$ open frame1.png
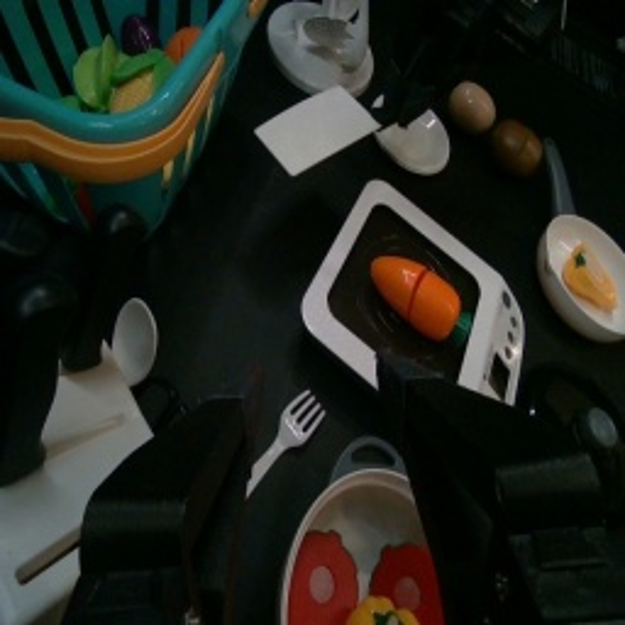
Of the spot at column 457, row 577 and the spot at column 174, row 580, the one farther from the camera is the spot at column 457, row 577.
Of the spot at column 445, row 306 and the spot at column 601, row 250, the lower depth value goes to the spot at column 445, row 306.
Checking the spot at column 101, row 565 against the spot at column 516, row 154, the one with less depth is the spot at column 101, row 565.
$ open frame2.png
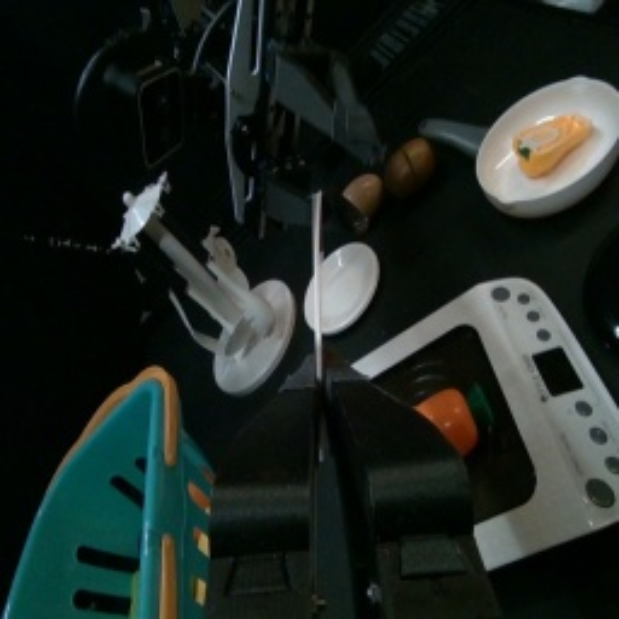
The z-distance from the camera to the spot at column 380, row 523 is 7 cm.
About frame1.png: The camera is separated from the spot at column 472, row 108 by 50 cm.
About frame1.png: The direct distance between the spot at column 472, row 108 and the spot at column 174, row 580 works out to 55 cm.
